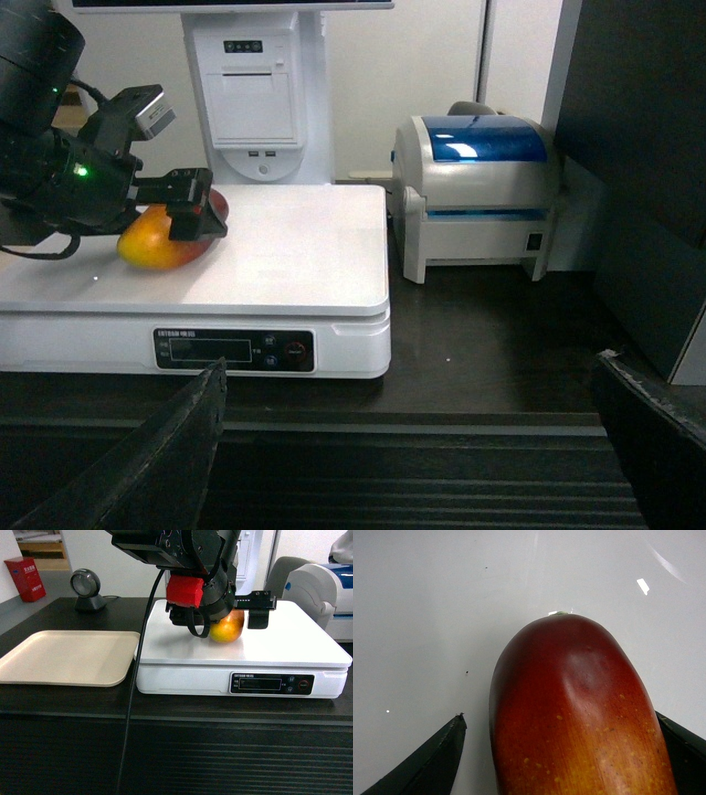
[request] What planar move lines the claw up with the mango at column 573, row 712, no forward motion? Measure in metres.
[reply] right: 0.003m and up: 0.025m
